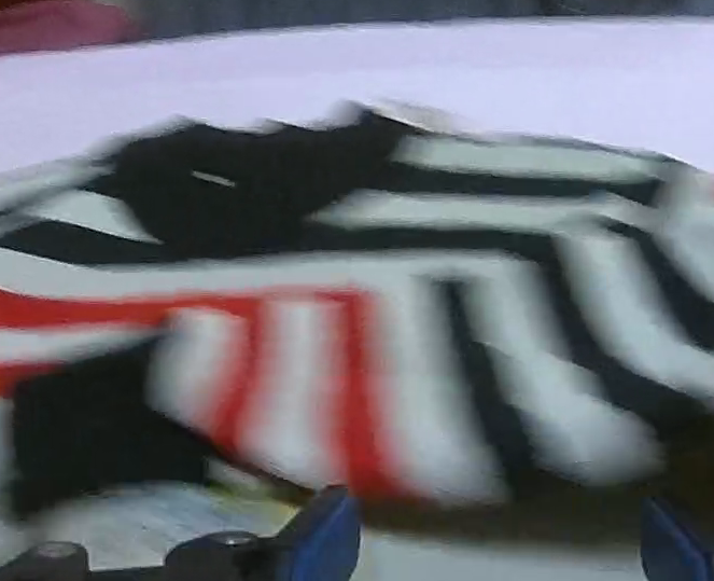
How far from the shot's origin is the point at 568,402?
0.748 feet

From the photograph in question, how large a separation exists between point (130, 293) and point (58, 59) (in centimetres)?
32.9

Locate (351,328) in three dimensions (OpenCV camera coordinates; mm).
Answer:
(-2, 12, 268)

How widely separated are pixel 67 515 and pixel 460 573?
0.116 meters

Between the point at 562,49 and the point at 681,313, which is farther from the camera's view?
the point at 562,49

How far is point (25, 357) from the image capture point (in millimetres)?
277

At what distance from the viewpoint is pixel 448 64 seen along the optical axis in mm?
453

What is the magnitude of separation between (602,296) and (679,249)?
4.1cm

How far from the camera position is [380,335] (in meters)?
0.262

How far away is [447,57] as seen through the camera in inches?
18.14

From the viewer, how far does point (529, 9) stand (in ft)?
4.751

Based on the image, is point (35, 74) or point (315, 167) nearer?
point (315, 167)

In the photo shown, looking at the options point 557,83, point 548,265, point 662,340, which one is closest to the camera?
point 662,340

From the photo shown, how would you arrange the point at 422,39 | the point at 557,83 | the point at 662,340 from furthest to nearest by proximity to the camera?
the point at 422,39 > the point at 557,83 > the point at 662,340

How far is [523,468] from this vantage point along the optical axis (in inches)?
8.31

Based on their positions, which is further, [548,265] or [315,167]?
[315,167]

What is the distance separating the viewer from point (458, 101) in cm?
40.9

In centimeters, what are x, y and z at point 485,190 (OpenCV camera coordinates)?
(5.2, -4.2, 32.8)

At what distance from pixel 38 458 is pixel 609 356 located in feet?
0.601

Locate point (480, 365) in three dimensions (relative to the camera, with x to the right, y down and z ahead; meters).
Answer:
(0.038, 0.023, 0.246)

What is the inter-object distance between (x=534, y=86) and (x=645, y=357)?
0.731 feet

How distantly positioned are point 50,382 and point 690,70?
14.60 inches

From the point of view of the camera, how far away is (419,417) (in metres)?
0.231
